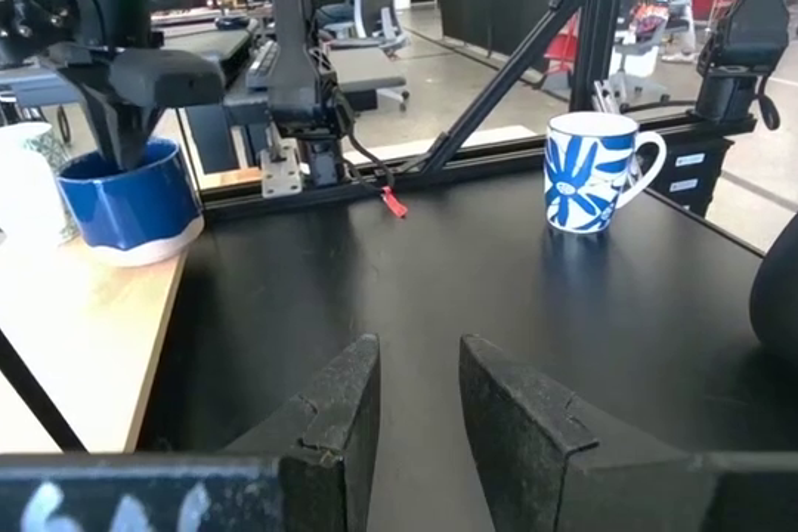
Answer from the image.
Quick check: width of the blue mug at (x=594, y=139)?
About 10.7 centimetres, judging by the image.

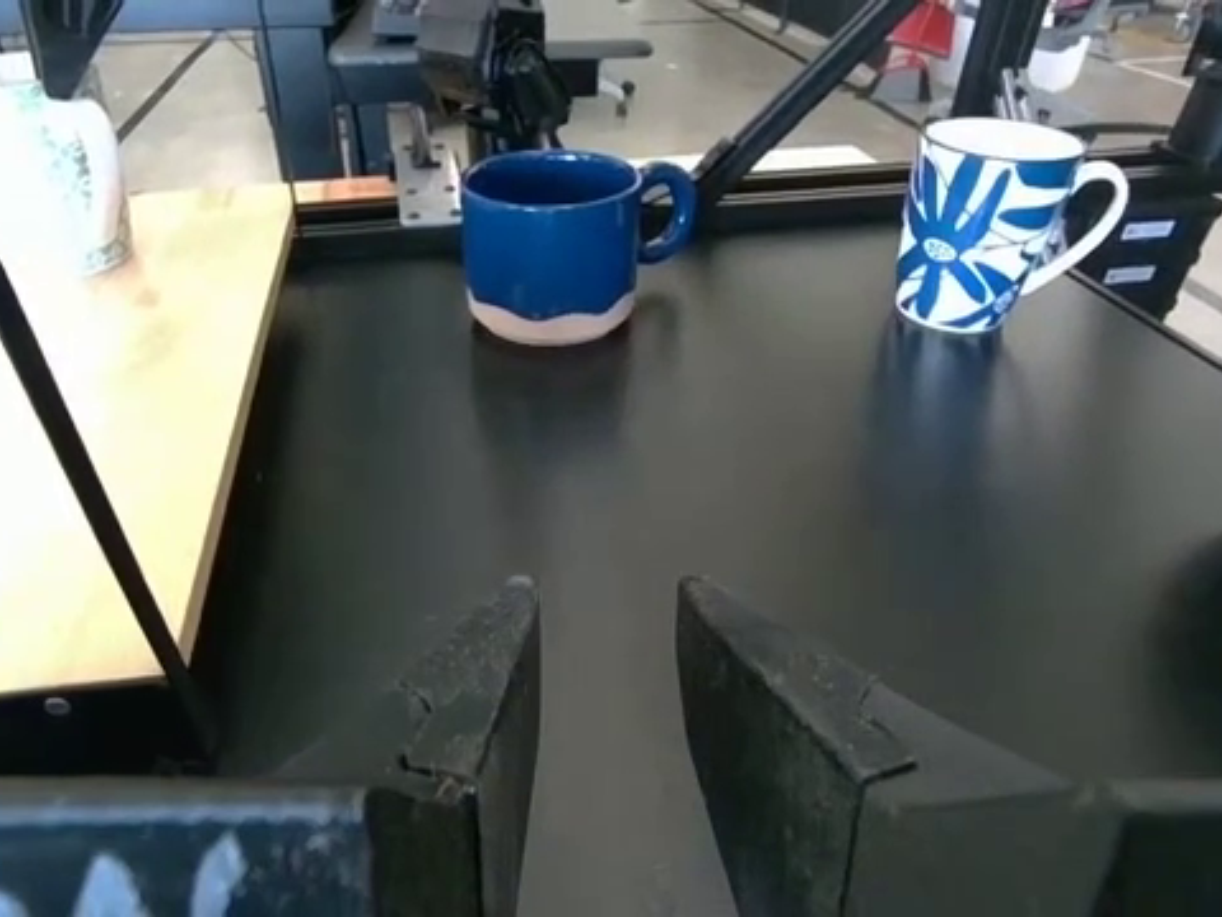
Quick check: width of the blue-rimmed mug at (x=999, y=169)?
About 11.1 centimetres, judging by the image.

